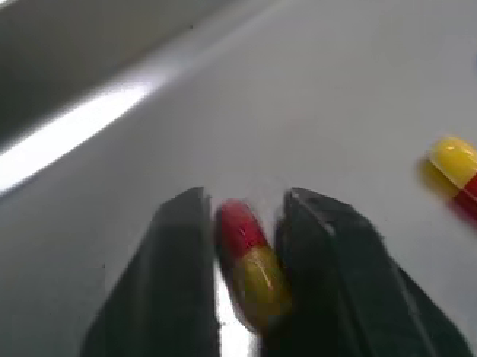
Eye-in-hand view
Question: Length of the red-yellow capsule @ (258, 281) (longest side)? [inches] No need to be exact.
Answer: 1 inch

Question: Depth reading at the red-yellow capsule @ (258, 281)?
1. 6 inches
2. 4 inches
Answer: 2

